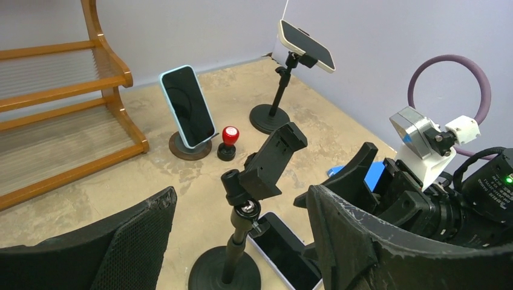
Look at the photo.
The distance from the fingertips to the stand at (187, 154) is 17.0 inches.
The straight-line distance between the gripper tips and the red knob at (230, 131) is 15.5 inches.
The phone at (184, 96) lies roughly 15.0 inches from the fingertips.
